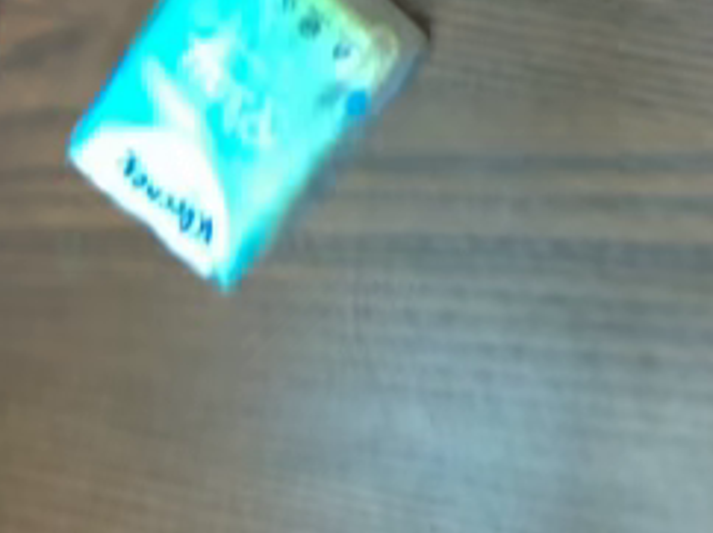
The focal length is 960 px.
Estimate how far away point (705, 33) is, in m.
0.21
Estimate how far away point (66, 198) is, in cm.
26.2
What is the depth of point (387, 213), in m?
0.24
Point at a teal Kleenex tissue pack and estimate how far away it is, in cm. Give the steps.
Pixel: (248, 89)
Opposite edges: (151, 10), (331, 162)
Apparent size = √((331 − 151)² + (162 − 10)²) = 236 px
Real size ≈ 5.1 cm
Distance from the camera = focal length × real size ÷ apparent size = 960 × 5.1 ÷ 236 = 20.7 cm
